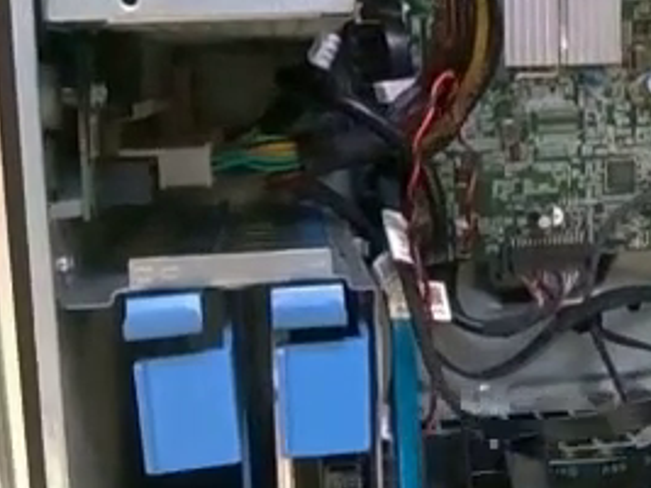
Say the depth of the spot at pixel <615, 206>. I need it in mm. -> 358 millimeters
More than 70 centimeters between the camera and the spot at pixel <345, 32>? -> no
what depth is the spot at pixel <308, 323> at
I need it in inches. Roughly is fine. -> 8 inches
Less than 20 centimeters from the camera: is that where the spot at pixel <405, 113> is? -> no
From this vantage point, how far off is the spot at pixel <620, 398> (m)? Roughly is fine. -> 0.38 meters
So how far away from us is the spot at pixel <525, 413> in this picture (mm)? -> 374 millimeters
